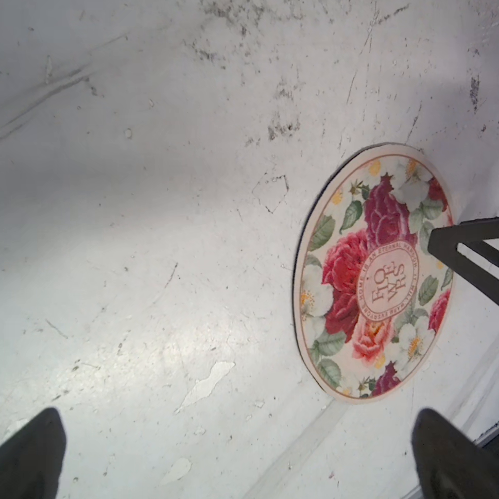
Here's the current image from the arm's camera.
Q1. Is the rose-print coaster at x=370, y=282 left or right of the gripper, and by how much?
[1] 8.9 centimeters to the right
[2] 8.9 centimeters to the left
A1. [1] 8.9 centimeters to the right

Q2. What is the depth gap between the gripper fingertips and the rose-print coaster at x=370, y=282, along the approach direction only?
[1] 26.6 centimeters
[2] 14.5 centimeters
A2. [2] 14.5 centimeters

